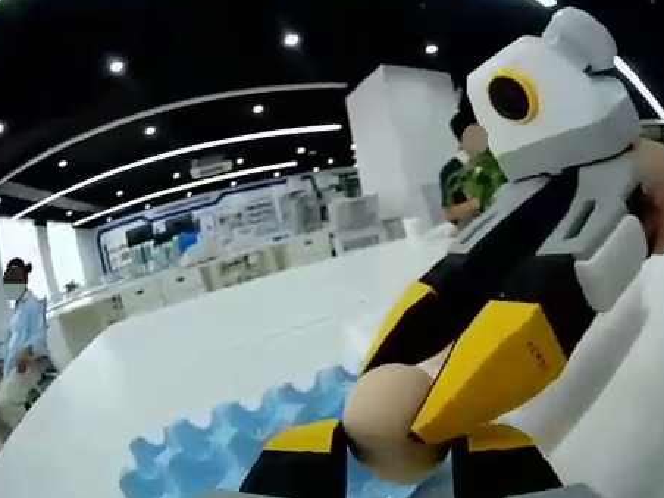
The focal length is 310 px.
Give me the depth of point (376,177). ~388.7 centimetres
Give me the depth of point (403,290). ~54.6 centimetres
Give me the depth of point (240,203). ~590.2 centimetres
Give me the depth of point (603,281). ~6.3 centimetres
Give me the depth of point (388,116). ~337.8 centimetres
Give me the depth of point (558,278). ~6.8 centimetres
